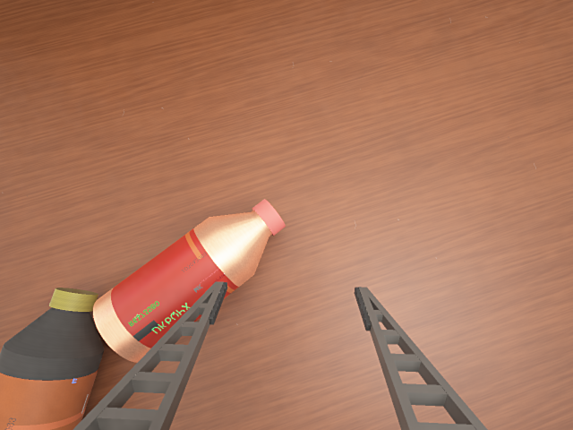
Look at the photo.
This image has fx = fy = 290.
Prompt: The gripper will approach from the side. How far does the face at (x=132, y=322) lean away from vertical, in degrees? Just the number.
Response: 76

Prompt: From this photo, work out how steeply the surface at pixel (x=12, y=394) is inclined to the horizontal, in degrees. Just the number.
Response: 7

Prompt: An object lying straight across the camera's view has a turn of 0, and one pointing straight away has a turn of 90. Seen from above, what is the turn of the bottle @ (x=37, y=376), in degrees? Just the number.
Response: 79

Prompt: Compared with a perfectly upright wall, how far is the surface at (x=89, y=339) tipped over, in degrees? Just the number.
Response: 5

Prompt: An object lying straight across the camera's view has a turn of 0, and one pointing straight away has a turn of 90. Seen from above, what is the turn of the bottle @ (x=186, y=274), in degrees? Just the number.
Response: 39

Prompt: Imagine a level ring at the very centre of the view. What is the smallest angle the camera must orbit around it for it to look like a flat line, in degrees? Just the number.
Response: 75

